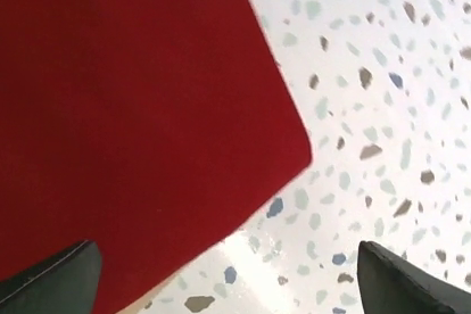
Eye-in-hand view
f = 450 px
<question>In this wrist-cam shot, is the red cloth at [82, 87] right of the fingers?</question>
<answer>no</answer>
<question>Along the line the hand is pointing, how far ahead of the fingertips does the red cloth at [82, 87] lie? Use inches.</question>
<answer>5.2 in</answer>
